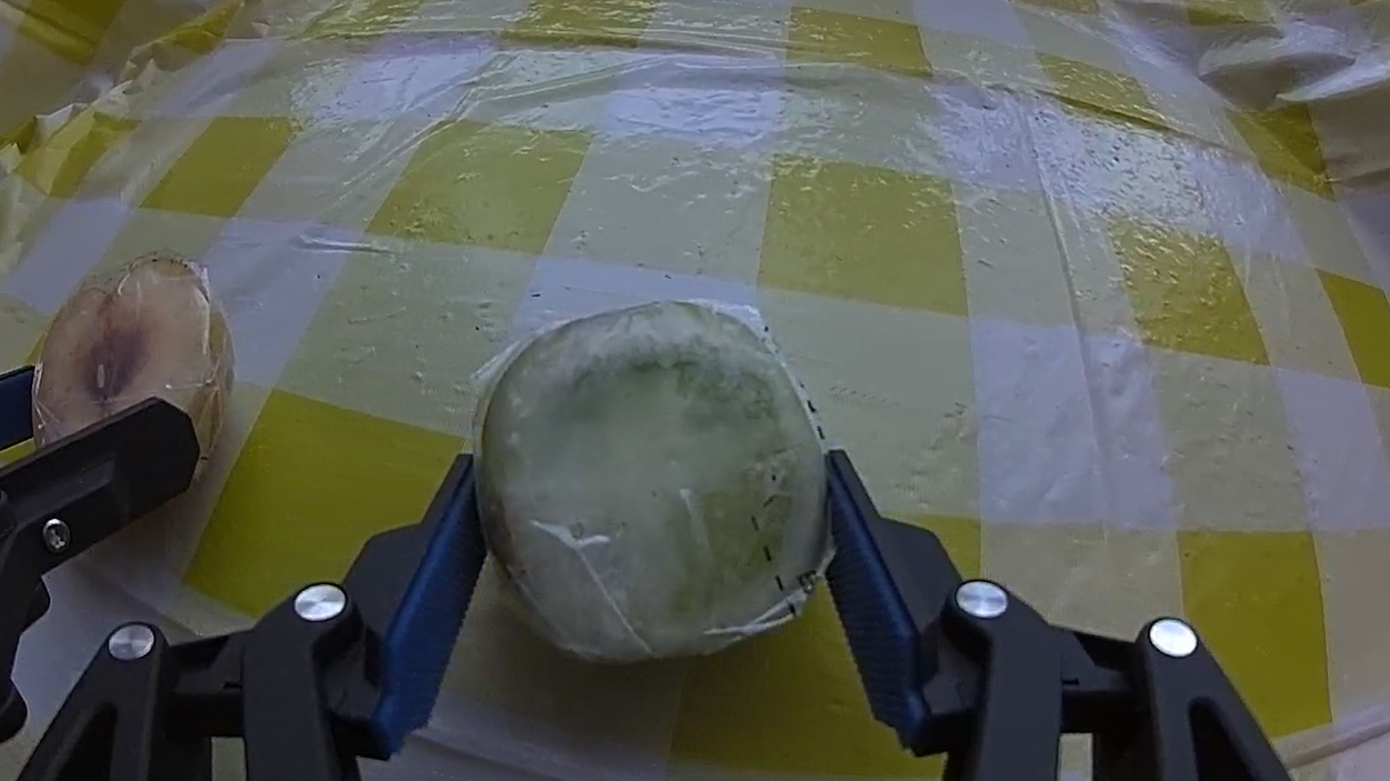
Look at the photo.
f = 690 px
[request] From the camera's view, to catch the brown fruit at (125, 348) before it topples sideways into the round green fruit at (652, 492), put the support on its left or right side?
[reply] Right
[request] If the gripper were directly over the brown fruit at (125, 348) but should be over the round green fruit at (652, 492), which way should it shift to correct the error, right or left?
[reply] Right
